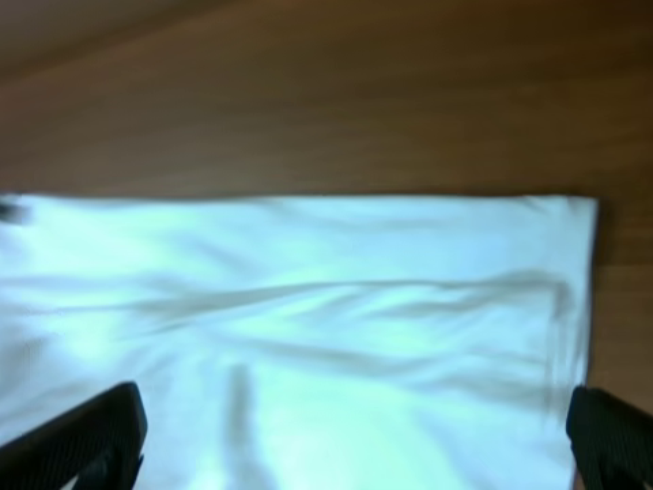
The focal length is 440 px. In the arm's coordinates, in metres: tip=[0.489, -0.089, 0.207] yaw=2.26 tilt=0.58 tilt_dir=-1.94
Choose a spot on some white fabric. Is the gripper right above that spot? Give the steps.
White fabric: pixel (344, 334)
Where the gripper would land: (461, 317)
Error right in the picture ≈ -0.084 m
Error up in the picture ≈ -0.015 m
Picture right, in the arm's axes = (cos(yaw), sin(yaw)) = (cos(2.26), sin(2.26)) = (-0.636, 0.772)
Picture up, in the arm's axes = (-sin(yaw), cos(yaw)) = (-0.772, -0.636)
Move = error right × picture right + error up × picture up = -0.084 × (-0.636, 0.772) + (-0.015) × (-0.772, -0.636) = (0.065, -0.055) m
New position = tip + move = (0.489, -0.089) + (0.065, -0.055) = (0.554, -0.144) m
Length of the move = √(0.065² + (-0.055)²) = 0.085 m
Lined up (within 0.02 m)? 0.085 ≥ 0.02, so no
